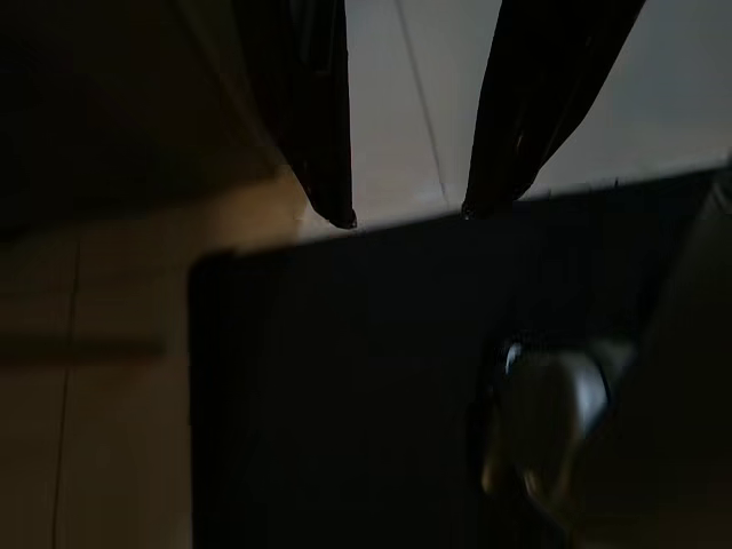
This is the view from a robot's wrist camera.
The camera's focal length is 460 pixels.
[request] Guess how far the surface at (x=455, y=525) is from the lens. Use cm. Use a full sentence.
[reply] The z-distance from the camera to the surface at (x=455, y=525) is 50.1 cm.
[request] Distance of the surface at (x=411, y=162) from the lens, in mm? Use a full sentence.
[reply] Along the camera's viewing axis, the surface at (x=411, y=162) is 693 mm out.
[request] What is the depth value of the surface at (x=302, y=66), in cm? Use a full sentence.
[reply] Along the camera's viewing axis, the surface at (x=302, y=66) is 7.1 cm out.
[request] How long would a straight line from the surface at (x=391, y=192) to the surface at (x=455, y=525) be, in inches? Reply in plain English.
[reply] Straight-line distance, the surface at (x=391, y=192) to the surface at (x=455, y=525): 17.4 in.
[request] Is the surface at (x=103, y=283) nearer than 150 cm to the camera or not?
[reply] Yes.
